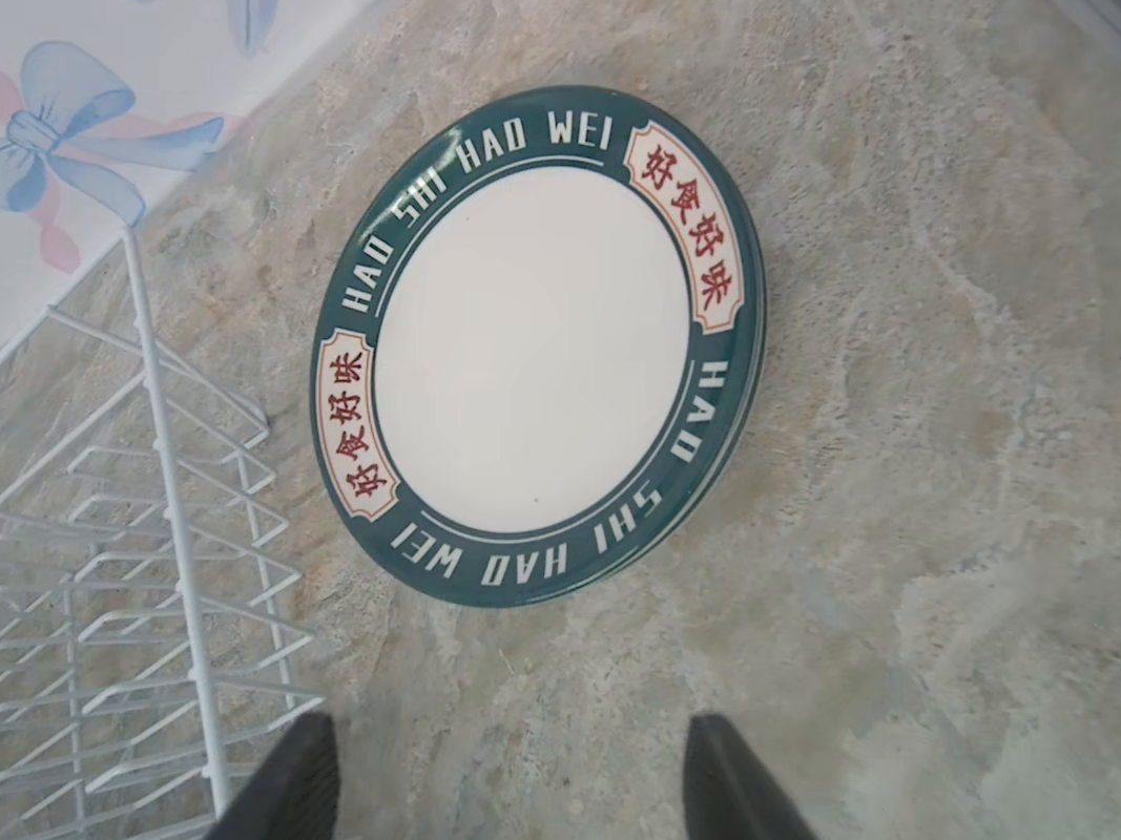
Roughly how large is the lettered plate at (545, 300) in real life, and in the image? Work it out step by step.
Physical size ≈ 19.3 cm
Edges: (418, 588), (658, 109)
Size in pixels = √((658 - 418)² + (588 - 109)²) = 536 px
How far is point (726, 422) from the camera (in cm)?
22.5
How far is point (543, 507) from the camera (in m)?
0.268
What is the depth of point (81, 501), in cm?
45.7
